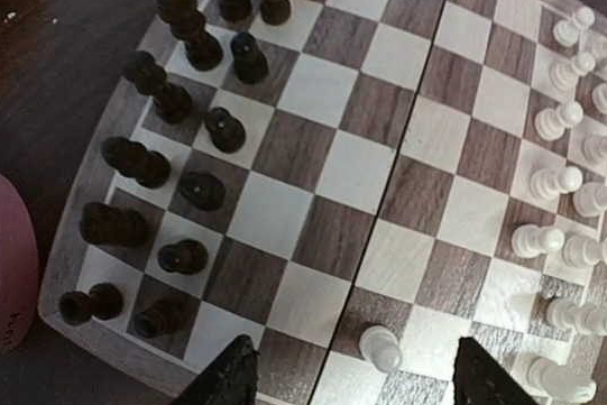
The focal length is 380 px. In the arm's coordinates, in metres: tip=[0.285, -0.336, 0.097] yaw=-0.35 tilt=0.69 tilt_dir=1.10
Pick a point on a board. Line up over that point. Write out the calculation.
Board: pixel (378, 200)
Where the gripper would land: (342, 322)
Gap right in the image: about 0.015 m
Gap up in the image: about 0.053 m
Image right, in the arm's axes = (cos(yaw), sin(yaw)) = (cos(-0.35), sin(-0.35)) = (0.939, -0.343)
Image up, in the arm's axes = (-sin(yaw), cos(yaw)) = (0.343, 0.939)
Move = gap right * image right + gap up * image up = 0.015 * (0.939, -0.343) + 0.053 * (0.343, 0.939) = (0.032, 0.045) m
New position = tip + move = (0.285, -0.336) + (0.032, 0.045) = (0.317, -0.291) m
Length of the move = sqrt(0.032^2 + 0.045^2) = 0.055 m
Lined up before the move (within 0.02 m)? 0.055 >= 0.02, so no
